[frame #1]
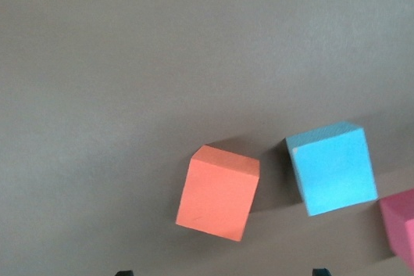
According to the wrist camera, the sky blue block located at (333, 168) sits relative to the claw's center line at 4.6 centimetres up.
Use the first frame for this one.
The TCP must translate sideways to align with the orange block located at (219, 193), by 0.8 centimetres left.
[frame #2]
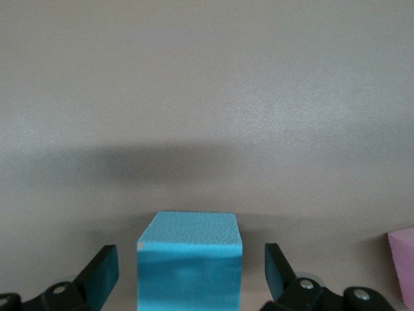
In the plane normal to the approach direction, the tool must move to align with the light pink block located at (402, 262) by 14.9 centimetres right and 1.7 centimetres down.
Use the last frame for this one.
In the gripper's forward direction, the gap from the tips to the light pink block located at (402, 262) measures 0.9 centimetres.
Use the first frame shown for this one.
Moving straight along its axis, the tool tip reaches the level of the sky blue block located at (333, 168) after 8.7 centimetres.
